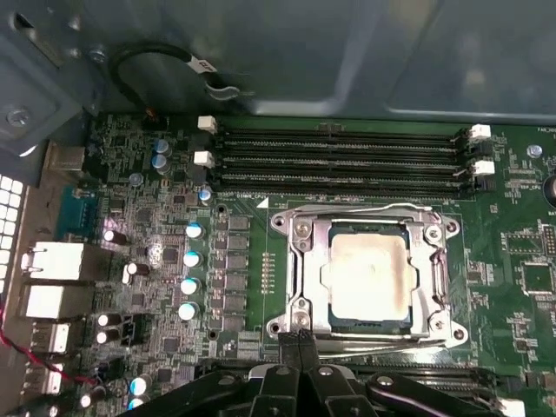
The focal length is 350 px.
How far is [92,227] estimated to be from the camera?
0.614 feet

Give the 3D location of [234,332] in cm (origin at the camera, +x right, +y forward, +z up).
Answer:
(-2.1, 17.6, -6.2)

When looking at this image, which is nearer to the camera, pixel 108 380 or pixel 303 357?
pixel 303 357

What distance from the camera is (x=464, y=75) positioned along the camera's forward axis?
6.40 inches

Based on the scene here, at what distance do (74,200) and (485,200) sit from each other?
22.5cm

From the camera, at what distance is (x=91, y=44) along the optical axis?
0.145m

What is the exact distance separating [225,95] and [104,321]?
13.0cm

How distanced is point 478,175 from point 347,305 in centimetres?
9.7

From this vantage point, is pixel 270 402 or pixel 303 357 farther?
pixel 303 357

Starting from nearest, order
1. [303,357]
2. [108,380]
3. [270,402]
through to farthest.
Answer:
[270,402], [303,357], [108,380]

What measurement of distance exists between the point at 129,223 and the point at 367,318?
13.5 cm

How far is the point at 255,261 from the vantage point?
184 millimetres

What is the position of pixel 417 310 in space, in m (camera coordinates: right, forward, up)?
(0.071, 0.172, -0.049)

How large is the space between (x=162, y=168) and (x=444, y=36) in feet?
0.487

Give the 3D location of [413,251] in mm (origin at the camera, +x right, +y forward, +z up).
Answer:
(71, 178, -20)

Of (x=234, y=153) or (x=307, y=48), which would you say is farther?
(x=234, y=153)

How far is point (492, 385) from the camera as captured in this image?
0.161m

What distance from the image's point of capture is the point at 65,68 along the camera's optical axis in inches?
5.43

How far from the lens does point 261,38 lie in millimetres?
146

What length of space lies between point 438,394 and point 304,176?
123 millimetres

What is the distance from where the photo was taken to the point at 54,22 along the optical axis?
12.8 centimetres

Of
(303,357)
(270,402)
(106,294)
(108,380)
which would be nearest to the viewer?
(270,402)

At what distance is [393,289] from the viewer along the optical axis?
0.567ft
